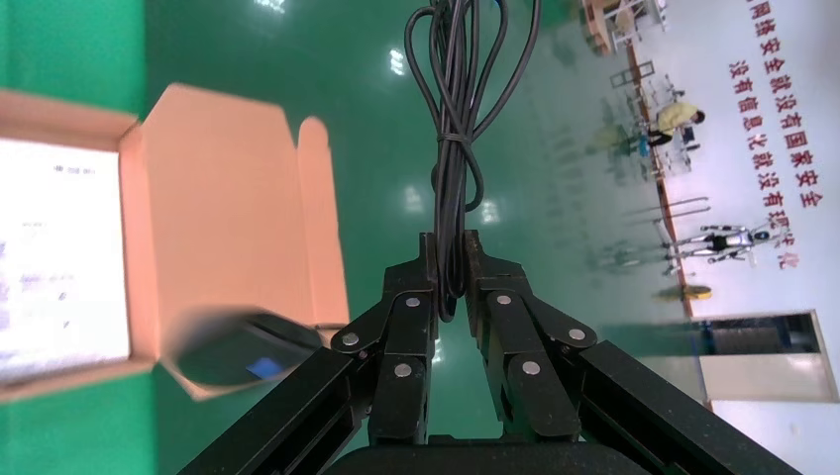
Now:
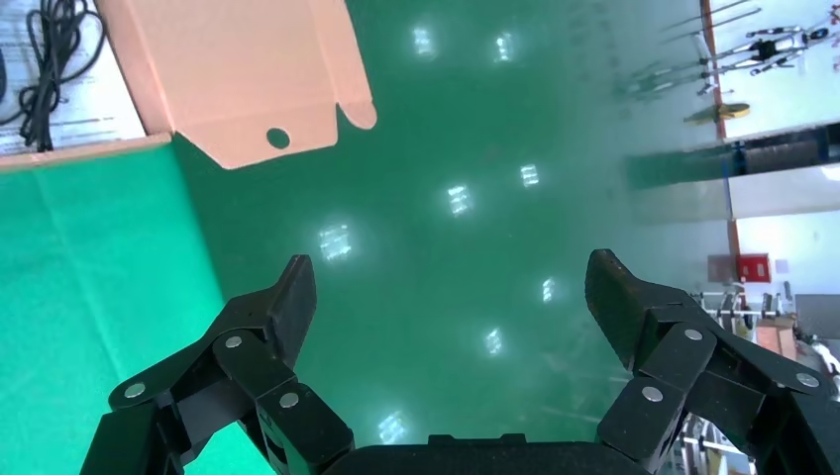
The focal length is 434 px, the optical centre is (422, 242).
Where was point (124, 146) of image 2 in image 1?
[106, 374]
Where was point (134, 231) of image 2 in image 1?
[88, 460]
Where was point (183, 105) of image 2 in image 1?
[174, 335]
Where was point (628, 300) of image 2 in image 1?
on the gripper
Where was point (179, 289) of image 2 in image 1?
out of view
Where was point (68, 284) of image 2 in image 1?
out of view
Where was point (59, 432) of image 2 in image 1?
out of view
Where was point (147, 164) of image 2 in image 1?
[123, 388]
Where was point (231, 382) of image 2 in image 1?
on the gripper
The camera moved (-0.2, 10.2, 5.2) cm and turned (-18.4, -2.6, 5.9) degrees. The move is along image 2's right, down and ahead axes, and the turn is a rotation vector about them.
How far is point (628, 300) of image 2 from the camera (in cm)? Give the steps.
Match in image 1: it moves with the camera, so can't triangulate
Estimated depth: about 12.0 cm
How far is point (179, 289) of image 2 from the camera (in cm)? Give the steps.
Match in image 1: out of view, so can't triangulate
Estimated depth: about 41.5 cm
